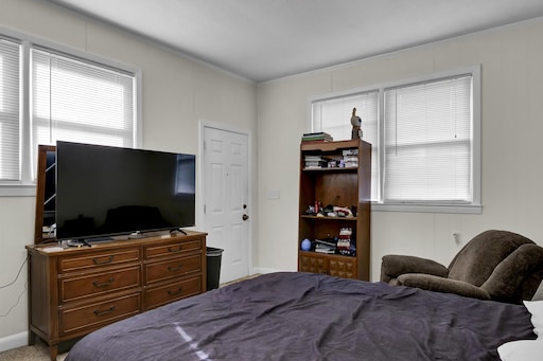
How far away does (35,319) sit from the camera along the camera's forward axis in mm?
2760

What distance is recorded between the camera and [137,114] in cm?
367

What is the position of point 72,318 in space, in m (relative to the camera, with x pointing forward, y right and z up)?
(2.60, -1.47, -1.02)

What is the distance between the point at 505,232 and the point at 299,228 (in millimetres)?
2109

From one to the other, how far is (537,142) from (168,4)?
3.54 meters

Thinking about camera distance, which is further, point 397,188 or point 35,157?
point 397,188

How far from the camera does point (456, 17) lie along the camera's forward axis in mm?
3244

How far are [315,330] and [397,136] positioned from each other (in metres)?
3.12

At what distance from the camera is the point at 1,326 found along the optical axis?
8.94 ft

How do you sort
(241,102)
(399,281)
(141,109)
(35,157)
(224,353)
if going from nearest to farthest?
(224,353) → (399,281) → (35,157) → (141,109) → (241,102)

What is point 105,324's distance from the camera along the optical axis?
2792 mm

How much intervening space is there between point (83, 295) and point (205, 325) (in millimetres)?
1696

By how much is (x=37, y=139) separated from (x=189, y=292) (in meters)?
1.88

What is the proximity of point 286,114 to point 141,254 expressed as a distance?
2777mm

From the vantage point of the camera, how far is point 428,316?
1.59 meters

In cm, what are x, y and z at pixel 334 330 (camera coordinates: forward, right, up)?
(141, 26, -62)

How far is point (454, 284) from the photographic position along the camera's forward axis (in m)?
2.30

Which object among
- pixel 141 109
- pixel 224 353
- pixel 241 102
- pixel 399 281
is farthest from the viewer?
pixel 241 102

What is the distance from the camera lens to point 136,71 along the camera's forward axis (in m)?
3.67

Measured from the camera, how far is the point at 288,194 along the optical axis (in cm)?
484

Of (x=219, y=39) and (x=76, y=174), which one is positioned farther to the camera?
(x=219, y=39)

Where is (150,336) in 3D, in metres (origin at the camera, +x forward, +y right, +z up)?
(1.33, -0.46, -0.60)

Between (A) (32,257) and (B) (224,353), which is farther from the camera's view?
(A) (32,257)
